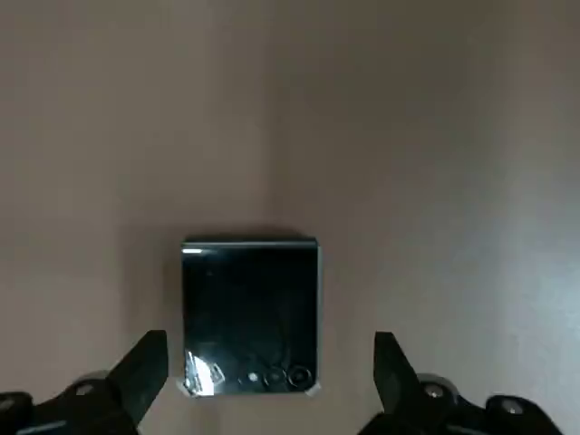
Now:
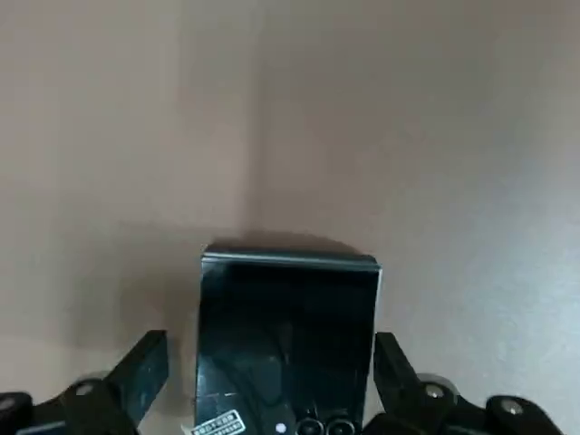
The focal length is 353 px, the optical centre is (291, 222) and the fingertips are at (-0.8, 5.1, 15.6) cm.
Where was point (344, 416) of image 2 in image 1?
[302, 363]
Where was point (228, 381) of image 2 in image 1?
[210, 344]
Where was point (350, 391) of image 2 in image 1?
[305, 346]
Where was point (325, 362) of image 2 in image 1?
[283, 323]
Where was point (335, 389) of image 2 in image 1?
[293, 344]
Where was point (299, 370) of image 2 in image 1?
[264, 329]
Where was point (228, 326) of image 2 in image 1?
[207, 299]
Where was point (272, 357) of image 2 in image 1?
[242, 322]
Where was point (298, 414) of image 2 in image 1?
[265, 364]
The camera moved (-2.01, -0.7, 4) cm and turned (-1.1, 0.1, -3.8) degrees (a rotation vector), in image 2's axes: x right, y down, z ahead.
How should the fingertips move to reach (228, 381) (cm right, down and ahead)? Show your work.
Same point in image 1: (210, 344)
Lens distortion: small
Corrected for the turn = (210, 344) rotated by (1.1, -0.1, 3.8) degrees = (202, 331)
Parallax in y = 331 - 381 = -50 px
Pixels from centre = 331 - 222 = 109 px
Depth = (focal length × move down - pixels from centre × move ahead) / parallax = (353 × (-0.7) - 109 × 4) / (-50) = (-247.1 - 436) / (-50) = -683.1 / (-50) = 13.7 cm
Right of the camera = (x - centre x) × depth / focal length = (228 - 291) × 13.7 / 353 = -2.4 cm
Down from the camera = (y - centre y) × depth / focal length = (381 - 222) × 13.7 / 353 = 6.2 cm
From the fingertips = (right, down, depth) - fingertips = (-2.4, 6.2, 13.7) - (-0.8, 5.1, 15.6) = (-1.6, 1.1, -1.9) cm
Would the fingertips close on that exact spot? yes
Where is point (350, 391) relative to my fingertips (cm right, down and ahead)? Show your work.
Same point in image 1: (305, 346)
Lens distortion: small
Corrected for the turn = (305, 346) rotated by (1.1, -0.1, 3.8) degrees = (296, 339)
Parallax in x = 296 - 350 = -54 px
Pixels from centre = 296 - 291 = 5 px
Depth = (focal length × move right - pixels from centre × move ahead) / parallax = (353 × (-2.01) - 5 × 4) / (-54) = (-709.53 - 20) / (-54) = -729.53 / (-54) = 13.5 cm
Right of the camera = (x - centre x) × depth / focal length = (350 - 291) × 13.5 / 353 = 2.3 cm
Down from the camera = (y - centre y) × depth / focal length = (391 - 222) × 13.5 / 353 = 6.5 cm
From the fingertips = (right, down, depth) - fingertips = (2.3, 6.5, 13.5) - (-0.8, 5.1, 15.6) = (3.1, 1.4, -2.1) cm
Would the fingertips close on that exact spot? maybe
